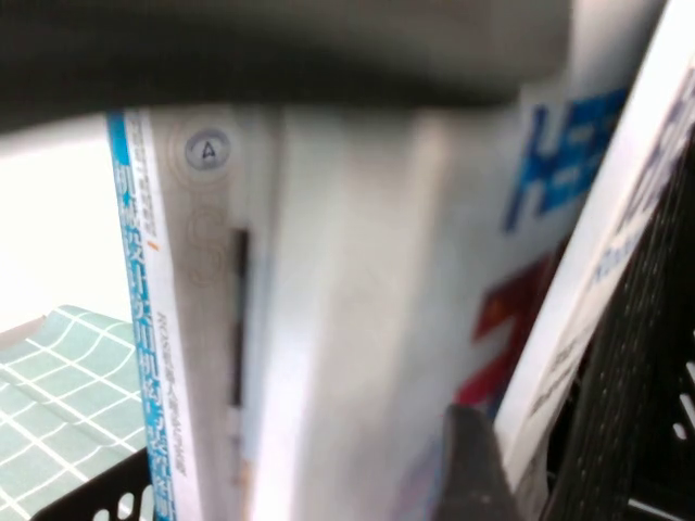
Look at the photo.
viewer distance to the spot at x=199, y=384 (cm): 20.3
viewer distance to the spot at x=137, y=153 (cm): 18.0
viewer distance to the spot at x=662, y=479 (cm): 35.2
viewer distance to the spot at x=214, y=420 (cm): 21.2
